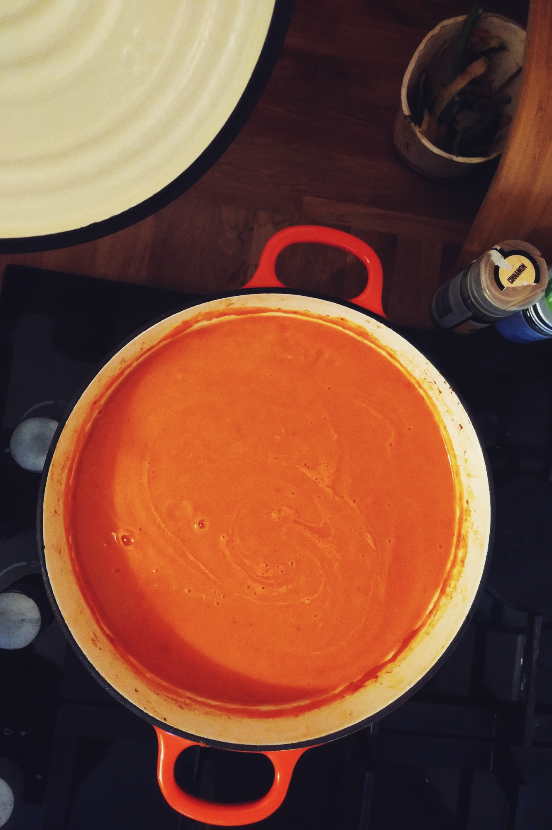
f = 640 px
[request] For a 500 mm opening, is the orange cast iron pot narrow enough?
[reply] yes
[request] For a 400 mm opening, is the pot rim seen at (x=232, y=744) narrow enough?
[reply] yes
[request] For a 94 mm opening, is the spice jar seen at (x=492, y=288) narrow enough?
[reply] yes
